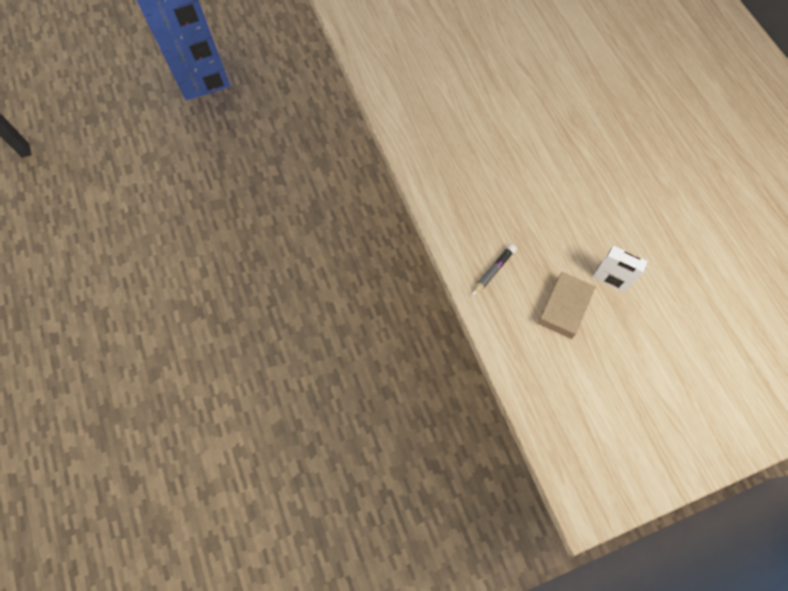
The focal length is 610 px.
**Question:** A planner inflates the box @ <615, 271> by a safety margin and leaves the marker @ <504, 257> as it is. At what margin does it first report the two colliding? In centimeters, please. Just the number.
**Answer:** 14.2

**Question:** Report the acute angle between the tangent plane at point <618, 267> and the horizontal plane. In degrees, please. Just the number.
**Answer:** 89

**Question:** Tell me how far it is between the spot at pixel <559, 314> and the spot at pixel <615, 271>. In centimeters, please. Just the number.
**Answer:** 12.0

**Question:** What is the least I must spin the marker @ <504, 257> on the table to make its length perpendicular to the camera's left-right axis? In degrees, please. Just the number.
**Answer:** 41

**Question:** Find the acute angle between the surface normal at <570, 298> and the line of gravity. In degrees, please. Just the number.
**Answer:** 0

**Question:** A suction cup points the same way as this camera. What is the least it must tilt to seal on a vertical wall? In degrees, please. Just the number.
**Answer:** 69

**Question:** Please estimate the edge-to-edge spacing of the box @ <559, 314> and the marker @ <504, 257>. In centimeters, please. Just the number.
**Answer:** 8.8

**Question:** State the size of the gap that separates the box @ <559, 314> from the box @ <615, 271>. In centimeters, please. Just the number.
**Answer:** 2.8

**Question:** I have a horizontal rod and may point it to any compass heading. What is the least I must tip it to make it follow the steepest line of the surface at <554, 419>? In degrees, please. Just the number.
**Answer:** 0

